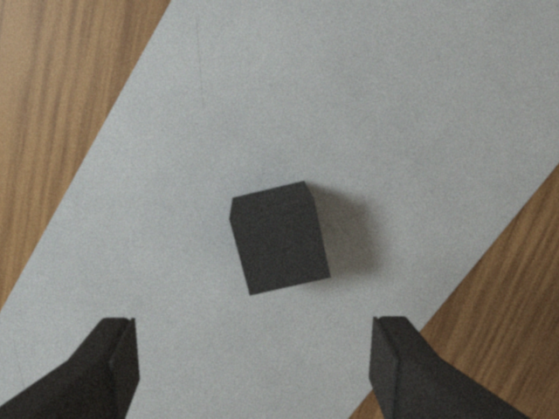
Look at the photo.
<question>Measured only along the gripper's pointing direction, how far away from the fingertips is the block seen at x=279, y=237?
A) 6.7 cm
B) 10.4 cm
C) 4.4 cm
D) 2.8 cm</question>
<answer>B) 10.4 cm</answer>
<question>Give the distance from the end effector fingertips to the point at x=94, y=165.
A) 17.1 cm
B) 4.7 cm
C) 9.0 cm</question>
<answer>A) 17.1 cm</answer>
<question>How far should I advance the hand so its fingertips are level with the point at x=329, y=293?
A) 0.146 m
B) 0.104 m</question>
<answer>A) 0.146 m</answer>
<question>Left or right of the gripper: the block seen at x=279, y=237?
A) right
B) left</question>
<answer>A) right</answer>
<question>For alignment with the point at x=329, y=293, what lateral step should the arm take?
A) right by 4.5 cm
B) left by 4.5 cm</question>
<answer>A) right by 4.5 cm</answer>
